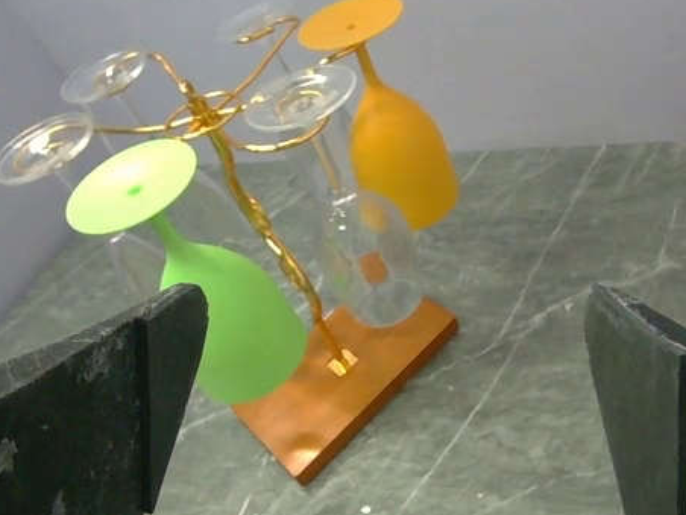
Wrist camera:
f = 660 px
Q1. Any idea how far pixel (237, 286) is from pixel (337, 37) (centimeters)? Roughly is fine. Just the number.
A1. 17

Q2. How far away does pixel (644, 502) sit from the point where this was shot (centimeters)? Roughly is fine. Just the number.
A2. 11

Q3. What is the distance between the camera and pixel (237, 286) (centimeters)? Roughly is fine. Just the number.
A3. 42

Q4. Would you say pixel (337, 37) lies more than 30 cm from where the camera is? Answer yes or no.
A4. yes

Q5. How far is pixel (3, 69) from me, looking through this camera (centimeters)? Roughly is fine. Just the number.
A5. 98

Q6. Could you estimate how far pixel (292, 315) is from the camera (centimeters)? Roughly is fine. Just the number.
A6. 46

